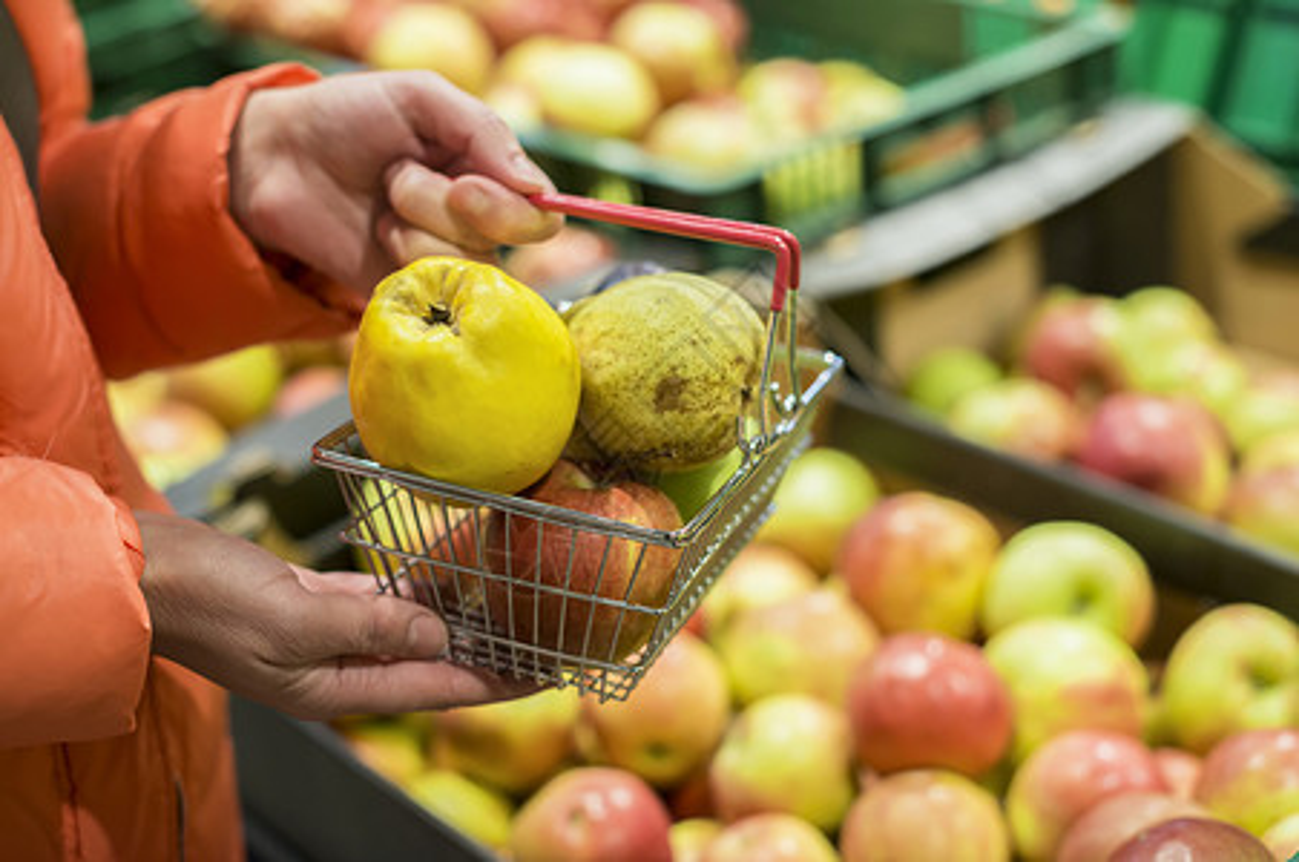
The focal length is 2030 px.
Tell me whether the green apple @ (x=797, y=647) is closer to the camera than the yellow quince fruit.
no
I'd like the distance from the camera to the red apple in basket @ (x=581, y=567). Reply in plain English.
Maybe 0.692 meters.
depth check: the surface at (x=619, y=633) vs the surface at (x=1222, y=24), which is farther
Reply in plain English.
It would be the surface at (x=1222, y=24).
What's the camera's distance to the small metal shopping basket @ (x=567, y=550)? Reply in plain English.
Looks like 0.691 meters.
